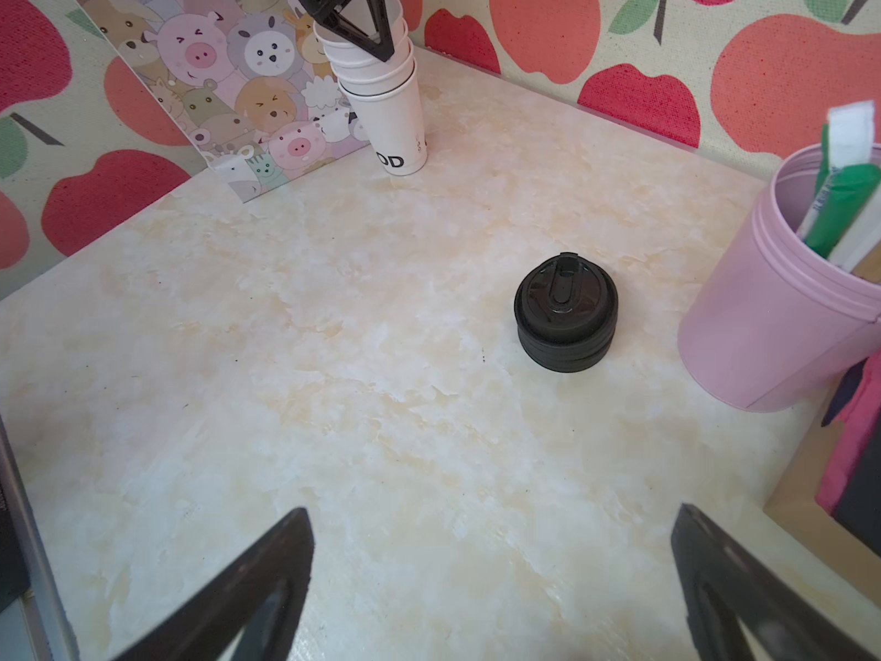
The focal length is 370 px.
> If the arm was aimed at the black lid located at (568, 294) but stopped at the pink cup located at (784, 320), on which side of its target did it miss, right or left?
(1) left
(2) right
2
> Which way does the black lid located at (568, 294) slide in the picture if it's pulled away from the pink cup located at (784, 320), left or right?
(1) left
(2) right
1
